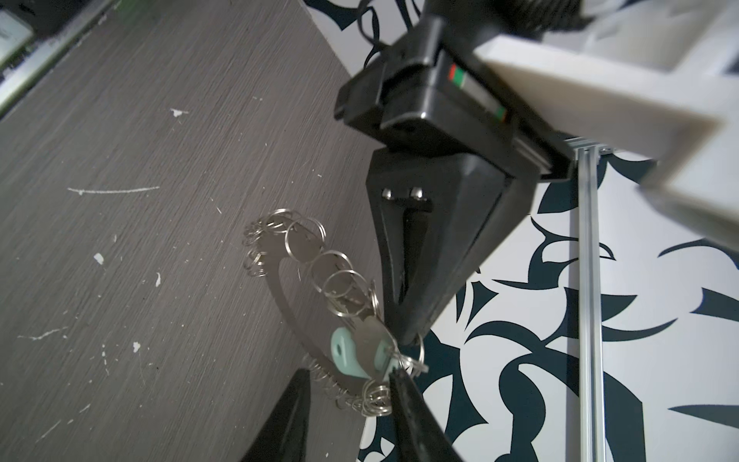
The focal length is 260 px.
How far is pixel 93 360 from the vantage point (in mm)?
283

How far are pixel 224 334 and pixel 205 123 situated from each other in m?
0.289

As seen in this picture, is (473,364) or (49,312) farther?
(473,364)

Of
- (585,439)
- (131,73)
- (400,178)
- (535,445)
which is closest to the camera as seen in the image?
(400,178)

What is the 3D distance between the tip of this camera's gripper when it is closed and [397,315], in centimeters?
3.9

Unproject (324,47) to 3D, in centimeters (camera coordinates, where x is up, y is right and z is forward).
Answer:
(36.1, -6.0, 53.5)

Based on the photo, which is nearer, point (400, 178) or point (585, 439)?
point (400, 178)

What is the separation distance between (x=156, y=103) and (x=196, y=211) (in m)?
0.134

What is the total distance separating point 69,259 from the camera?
0.271 meters

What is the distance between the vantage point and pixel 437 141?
0.089m

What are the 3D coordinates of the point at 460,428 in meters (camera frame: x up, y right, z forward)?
(-0.383, 0.225, 0.540)

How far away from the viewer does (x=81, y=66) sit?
0.918ft

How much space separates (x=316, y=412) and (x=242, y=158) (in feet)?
1.529

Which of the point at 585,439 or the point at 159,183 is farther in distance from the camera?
the point at 585,439

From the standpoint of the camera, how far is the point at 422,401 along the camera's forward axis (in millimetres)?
74

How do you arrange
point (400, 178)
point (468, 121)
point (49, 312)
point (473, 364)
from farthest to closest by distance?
point (473, 364) → point (49, 312) → point (400, 178) → point (468, 121)

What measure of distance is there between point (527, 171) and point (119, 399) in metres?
0.441

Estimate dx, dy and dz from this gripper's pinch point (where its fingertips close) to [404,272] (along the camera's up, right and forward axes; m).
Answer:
(0.032, 0.027, 0.036)

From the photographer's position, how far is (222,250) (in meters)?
0.384

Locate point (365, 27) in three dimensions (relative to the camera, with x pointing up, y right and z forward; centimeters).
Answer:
(43.7, 2.9, 58.3)

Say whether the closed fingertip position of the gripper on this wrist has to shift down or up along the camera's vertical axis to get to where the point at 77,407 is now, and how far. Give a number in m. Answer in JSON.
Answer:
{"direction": "down", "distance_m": 0.122}

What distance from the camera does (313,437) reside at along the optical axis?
0.505 meters

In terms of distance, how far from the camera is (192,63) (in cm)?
35.8

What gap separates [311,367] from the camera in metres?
0.502

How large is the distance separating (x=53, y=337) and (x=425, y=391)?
2.102 feet

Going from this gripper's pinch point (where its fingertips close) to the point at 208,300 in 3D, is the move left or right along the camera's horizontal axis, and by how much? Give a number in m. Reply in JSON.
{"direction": "left", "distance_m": 0.205}

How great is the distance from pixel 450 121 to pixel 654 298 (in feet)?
2.080
